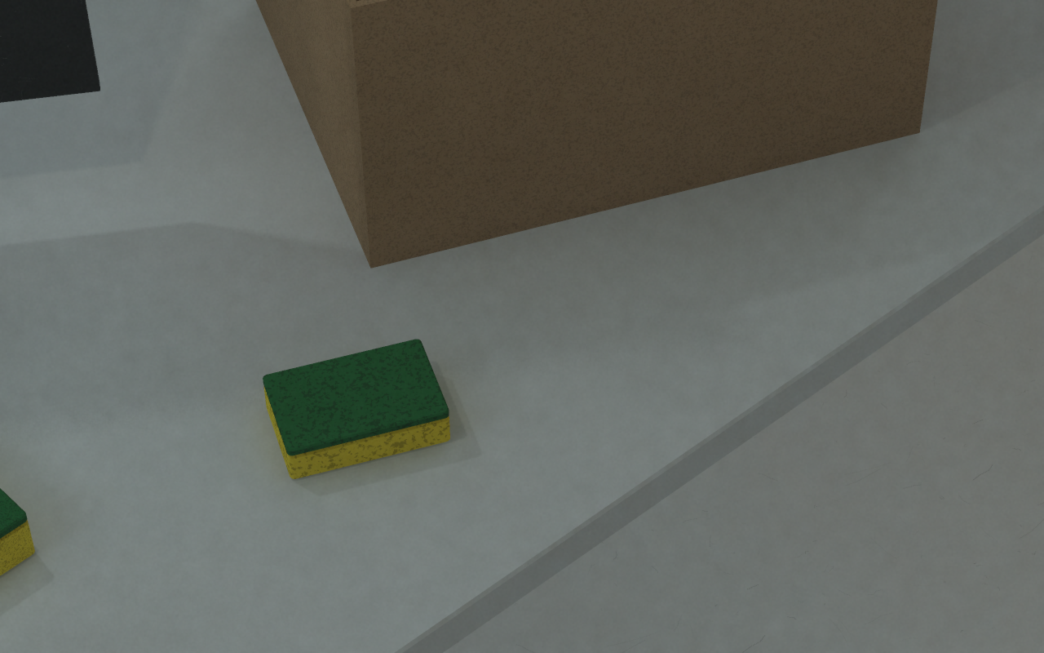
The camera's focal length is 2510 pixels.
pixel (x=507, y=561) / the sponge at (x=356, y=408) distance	0.5 ft
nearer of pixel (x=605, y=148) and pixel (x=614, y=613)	Pixel (x=605, y=148)
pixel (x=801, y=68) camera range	5.5 ft
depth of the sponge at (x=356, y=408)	5.1 ft
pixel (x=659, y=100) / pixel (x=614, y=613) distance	2.7 ft
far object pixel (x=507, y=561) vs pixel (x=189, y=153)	Pixel (x=189, y=153)
